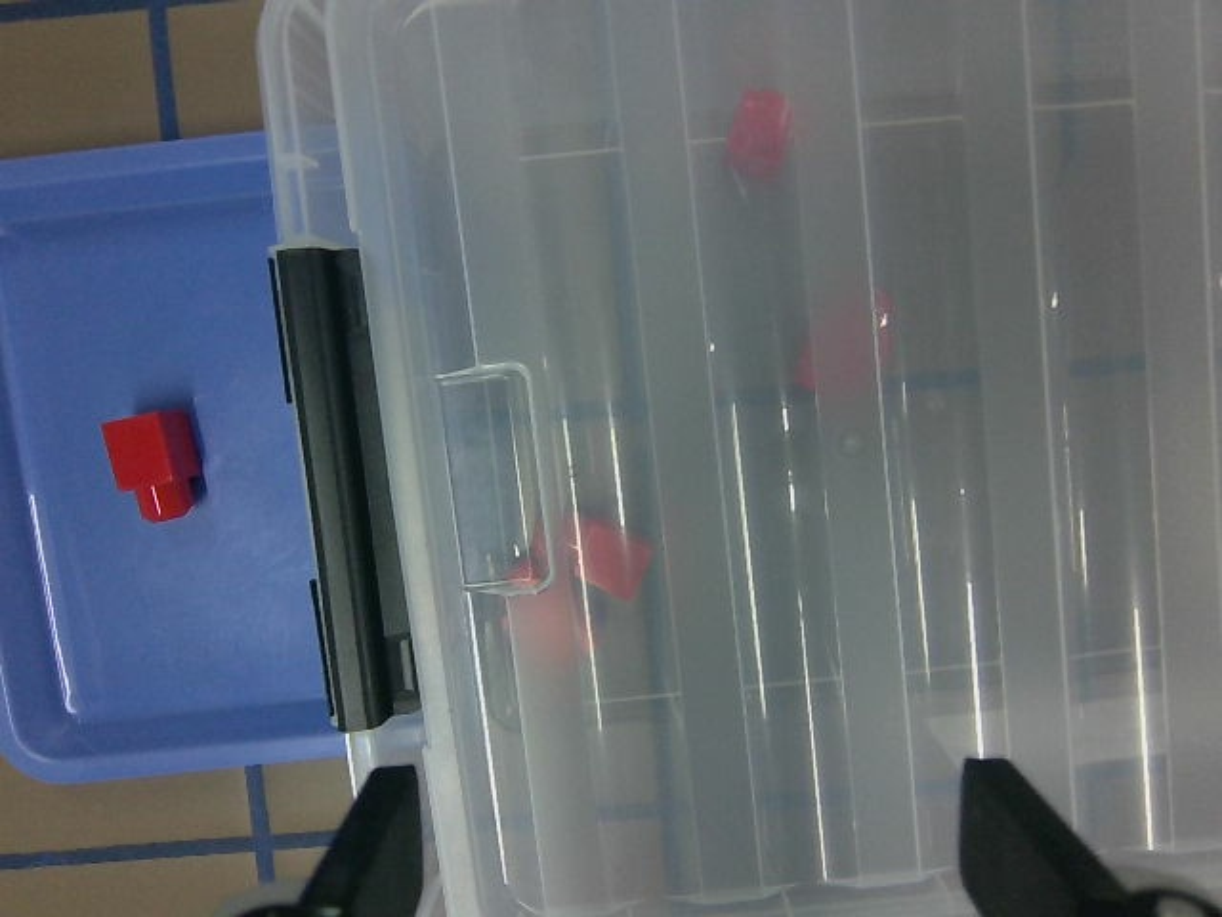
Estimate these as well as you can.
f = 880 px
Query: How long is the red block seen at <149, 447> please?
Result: About 59 millimeters.
